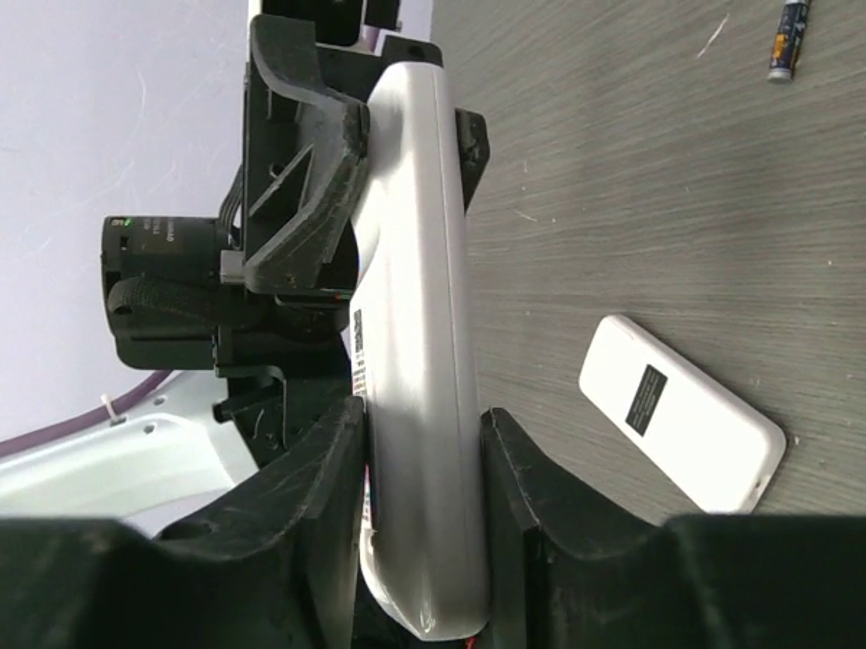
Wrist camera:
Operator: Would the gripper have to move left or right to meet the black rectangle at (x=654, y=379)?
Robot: right
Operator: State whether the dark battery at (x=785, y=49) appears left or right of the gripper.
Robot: right
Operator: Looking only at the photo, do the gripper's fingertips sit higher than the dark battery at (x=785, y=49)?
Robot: no
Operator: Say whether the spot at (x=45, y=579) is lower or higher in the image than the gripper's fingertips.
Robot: lower
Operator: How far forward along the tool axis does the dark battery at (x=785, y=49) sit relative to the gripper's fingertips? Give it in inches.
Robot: 8.0 inches
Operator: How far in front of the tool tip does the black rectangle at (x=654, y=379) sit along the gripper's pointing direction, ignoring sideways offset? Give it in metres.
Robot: 0.118 metres
